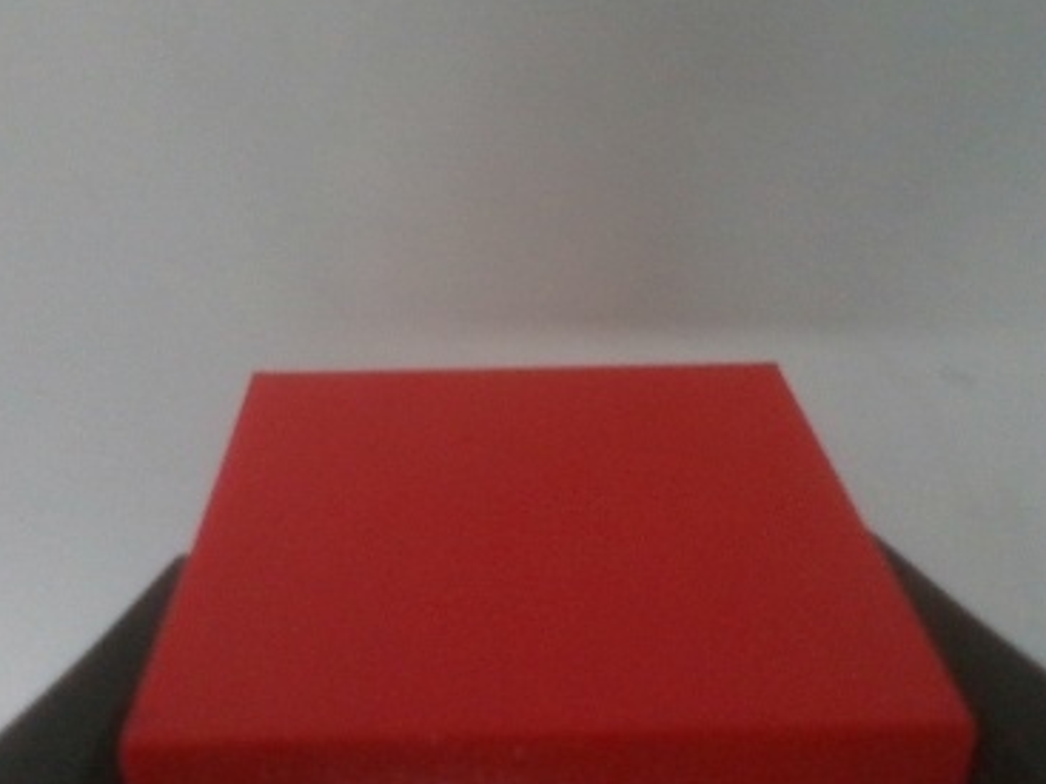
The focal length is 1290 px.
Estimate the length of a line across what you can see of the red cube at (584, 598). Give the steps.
Actual span ≈ 5.4 cm
Opposite edges: (175, 598), (904, 598)
Span in pixels = 904 - 175 = 729 px
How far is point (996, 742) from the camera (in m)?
0.081
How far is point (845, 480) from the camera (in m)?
0.161
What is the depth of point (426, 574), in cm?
8.7
